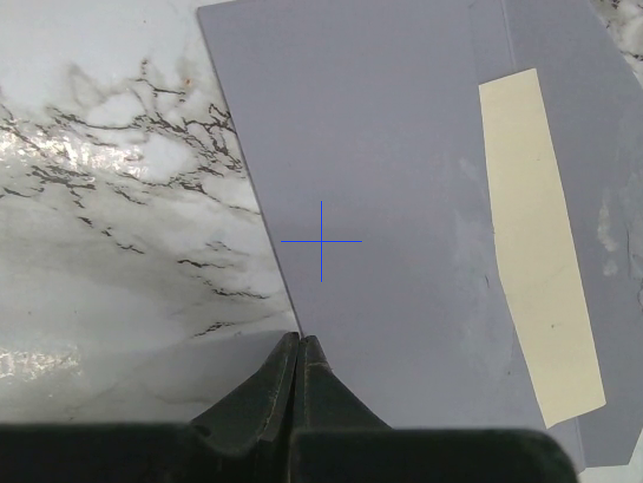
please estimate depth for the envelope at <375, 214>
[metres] 0.159 m.
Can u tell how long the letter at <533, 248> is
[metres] 0.149 m.
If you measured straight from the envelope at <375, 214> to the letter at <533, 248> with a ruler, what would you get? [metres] 0.074 m.
